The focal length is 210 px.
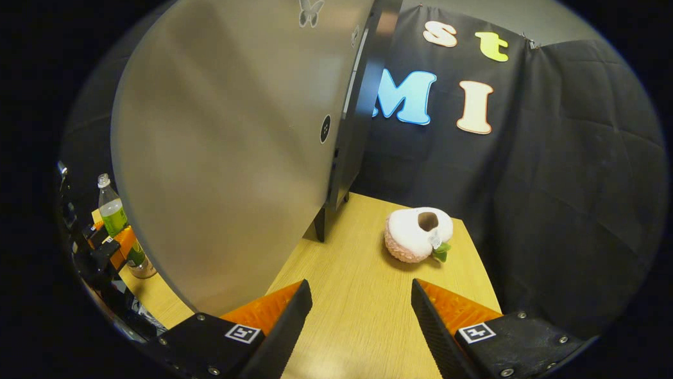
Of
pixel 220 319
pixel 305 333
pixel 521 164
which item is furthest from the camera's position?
pixel 521 164

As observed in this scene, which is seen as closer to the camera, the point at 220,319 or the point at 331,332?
the point at 220,319

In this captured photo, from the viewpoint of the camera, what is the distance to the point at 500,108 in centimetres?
62.8

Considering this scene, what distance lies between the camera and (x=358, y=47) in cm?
27.7

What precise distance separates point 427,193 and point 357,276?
0.569 meters

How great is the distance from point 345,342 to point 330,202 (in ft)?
0.979

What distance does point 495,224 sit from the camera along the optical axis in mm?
683

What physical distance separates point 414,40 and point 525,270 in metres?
1.247

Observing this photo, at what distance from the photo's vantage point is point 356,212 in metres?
0.620

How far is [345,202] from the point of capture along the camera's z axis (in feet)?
2.207

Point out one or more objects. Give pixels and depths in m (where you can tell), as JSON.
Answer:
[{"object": "swung-out cabinet door", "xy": [232, 149]}, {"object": "plush toy", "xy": [417, 234], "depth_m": 0.410}, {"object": "black cloth wall", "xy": [566, 213]}]

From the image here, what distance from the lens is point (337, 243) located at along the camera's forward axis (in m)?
0.475

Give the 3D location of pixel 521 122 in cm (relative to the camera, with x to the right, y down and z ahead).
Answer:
(79.9, -34.9, 57.6)

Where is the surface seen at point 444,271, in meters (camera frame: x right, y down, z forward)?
(0.256, 0.228, 0.412)

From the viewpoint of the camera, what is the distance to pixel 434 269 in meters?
0.417

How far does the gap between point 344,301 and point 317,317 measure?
2.48 inches

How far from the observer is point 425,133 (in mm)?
746

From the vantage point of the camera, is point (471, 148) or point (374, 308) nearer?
point (374, 308)
